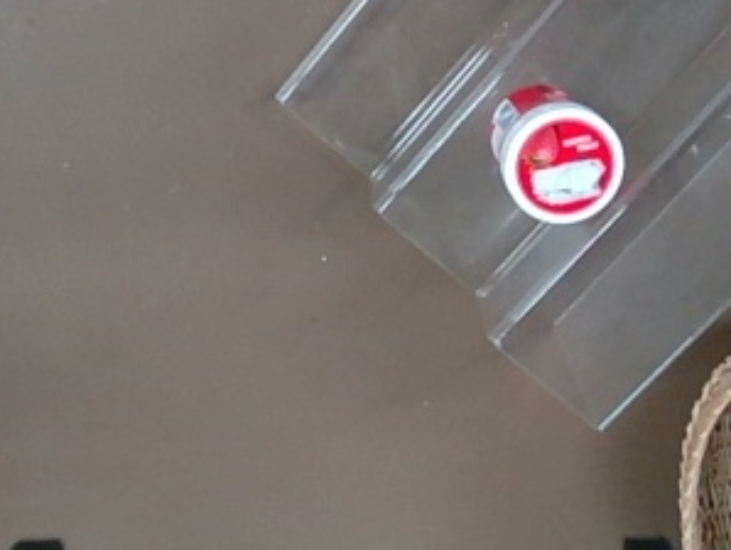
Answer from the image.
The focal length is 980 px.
Q1. Now find how far the surface at (x=148, y=457) is from the surface at (x=533, y=259).
a. 29.0cm
b. 14.1cm
A1. a

Q2. Now find how far the surface at (x=226, y=315) is from the surface at (x=224, y=23).
a. 3.5cm
b. 6.1cm
c. 18.3cm
d. 10.6cm
A2. c

Q3. Now find how far the surface at (x=381, y=406) is from the surface at (x=428, y=359).
a. 3.2cm
b. 4.5cm
A3. b

Q4. Work out how far the surface at (x=224, y=23) is from the camera's viewpoint.
a. 12.0cm
b. 5.5cm
c. 56.5cm
d. 26.0cm
A4. c

Q5. Work out how far the surface at (x=148, y=457) is from the camera's viewpoint.
a. 66.3cm
b. 122.3cm
c. 35.9cm
d. 19.5cm
A5. a

Q6. How far off is the surface at (x=226, y=315) from whoever took this picture?
a. 284.7cm
b. 133.6cm
c. 606.7cm
d. 62.7cm
A6. d

Q7. Give the depth of the surface at (x=428, y=359) relative to the camera.
a. 15.6cm
b. 31.5cm
c. 63.6cm
A7. c

Q8. Camera-to-surface at (x=381, y=406) range?
a. 34.3cm
b. 64.8cm
A8. b

